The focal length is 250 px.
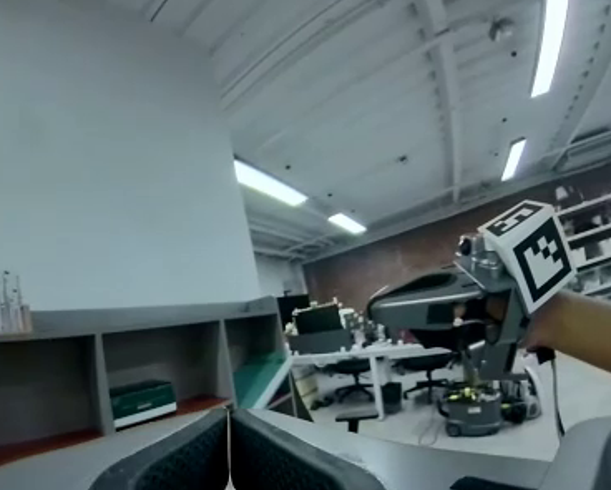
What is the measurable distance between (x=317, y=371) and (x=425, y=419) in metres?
2.08

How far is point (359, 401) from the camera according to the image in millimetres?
3233

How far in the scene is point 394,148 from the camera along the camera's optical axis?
3.29 meters

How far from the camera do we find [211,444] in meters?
0.07

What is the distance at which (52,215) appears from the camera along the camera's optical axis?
399 millimetres

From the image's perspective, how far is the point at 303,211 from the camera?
4283mm

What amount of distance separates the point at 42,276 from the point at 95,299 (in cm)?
13.7

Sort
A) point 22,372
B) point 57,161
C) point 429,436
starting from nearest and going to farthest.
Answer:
1. point 22,372
2. point 57,161
3. point 429,436

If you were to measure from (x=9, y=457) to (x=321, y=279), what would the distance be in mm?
5837

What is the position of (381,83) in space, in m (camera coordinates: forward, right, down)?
(2.189, 0.731, -1.419)

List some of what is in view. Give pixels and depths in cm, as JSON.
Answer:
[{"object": "shelf", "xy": [19, 397], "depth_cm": 21.1}]

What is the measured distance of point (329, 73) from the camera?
1.94m

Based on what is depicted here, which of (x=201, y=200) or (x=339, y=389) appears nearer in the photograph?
(x=201, y=200)

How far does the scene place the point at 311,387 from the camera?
3437 mm

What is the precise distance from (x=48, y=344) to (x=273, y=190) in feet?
7.74

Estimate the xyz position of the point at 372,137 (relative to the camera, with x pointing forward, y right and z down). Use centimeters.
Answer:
(294.8, 79.8, -122.5)

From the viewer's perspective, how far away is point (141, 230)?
0.61 meters

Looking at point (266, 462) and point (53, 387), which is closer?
point (266, 462)
